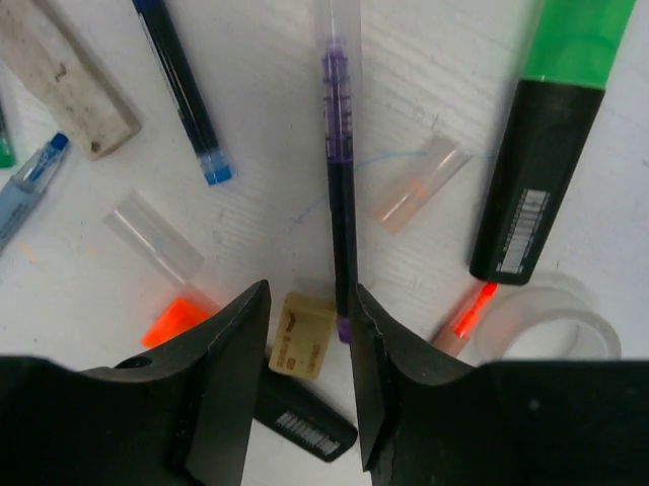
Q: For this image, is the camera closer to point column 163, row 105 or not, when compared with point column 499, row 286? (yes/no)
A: yes
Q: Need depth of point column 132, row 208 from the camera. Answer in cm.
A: 15.4
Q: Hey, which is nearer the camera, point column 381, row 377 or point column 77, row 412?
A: point column 77, row 412
